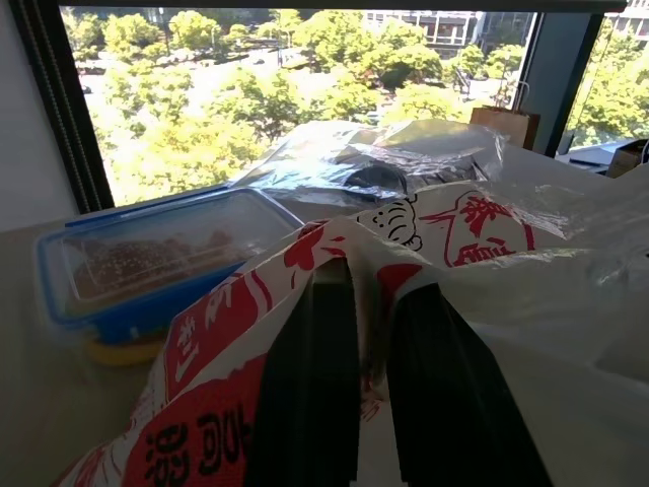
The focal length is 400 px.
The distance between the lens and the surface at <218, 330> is 140 mm.
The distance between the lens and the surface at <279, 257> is 128 mm.
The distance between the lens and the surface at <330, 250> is 97 mm.
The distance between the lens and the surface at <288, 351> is 67 mm.
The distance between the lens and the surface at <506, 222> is 128 mm.
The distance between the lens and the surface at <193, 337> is 153 mm.
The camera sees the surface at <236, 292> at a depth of 141 mm.
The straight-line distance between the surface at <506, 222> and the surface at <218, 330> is 103 mm.
